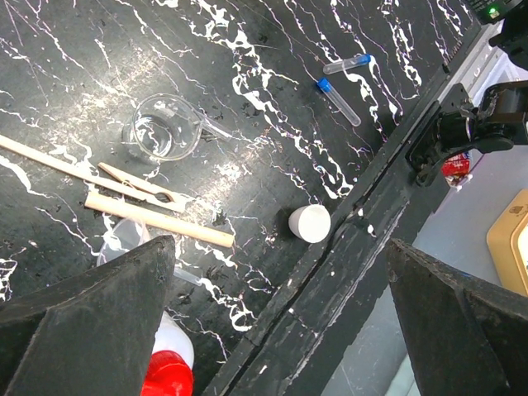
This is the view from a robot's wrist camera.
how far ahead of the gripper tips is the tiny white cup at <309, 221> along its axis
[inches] About 6.6in
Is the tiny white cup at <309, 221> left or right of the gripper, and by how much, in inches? 1.2in right
